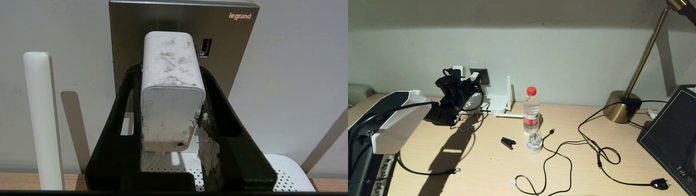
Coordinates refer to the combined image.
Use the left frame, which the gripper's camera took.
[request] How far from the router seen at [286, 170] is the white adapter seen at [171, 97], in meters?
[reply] about 0.181 m
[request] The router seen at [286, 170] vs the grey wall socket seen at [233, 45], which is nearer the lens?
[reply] the grey wall socket
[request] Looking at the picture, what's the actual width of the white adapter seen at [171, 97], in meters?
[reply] about 0.030 m
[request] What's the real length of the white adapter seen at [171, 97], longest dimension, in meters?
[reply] about 0.069 m
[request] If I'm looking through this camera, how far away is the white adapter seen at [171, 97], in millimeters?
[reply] about 100 mm
